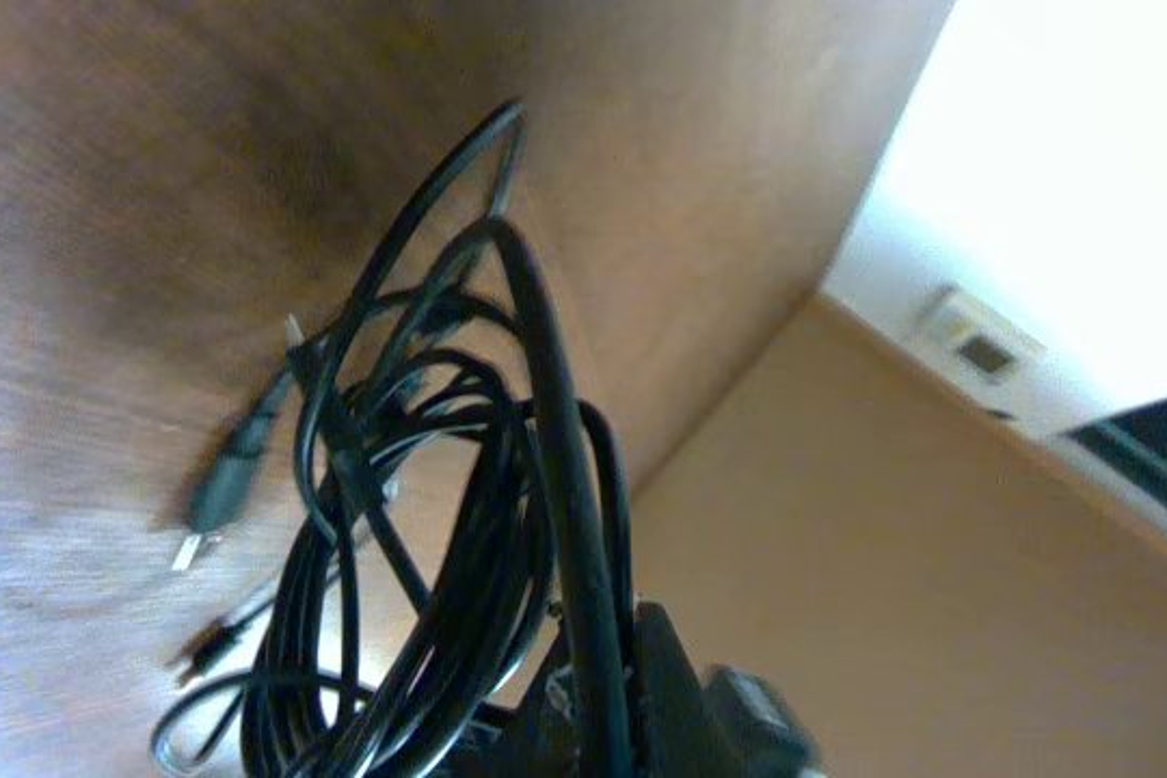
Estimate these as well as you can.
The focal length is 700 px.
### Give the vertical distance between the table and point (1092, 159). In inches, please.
Around 5.8 in

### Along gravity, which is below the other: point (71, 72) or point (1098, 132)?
Point (71, 72)

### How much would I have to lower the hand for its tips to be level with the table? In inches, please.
Around 4.3 in

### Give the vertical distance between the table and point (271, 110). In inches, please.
Around 0.0 in

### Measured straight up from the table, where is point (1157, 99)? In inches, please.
Around 5.9 in

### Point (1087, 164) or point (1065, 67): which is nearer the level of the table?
Point (1065, 67)

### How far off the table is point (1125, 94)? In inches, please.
Around 5.2 in

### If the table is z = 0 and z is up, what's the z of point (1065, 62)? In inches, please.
Around 3.4 in

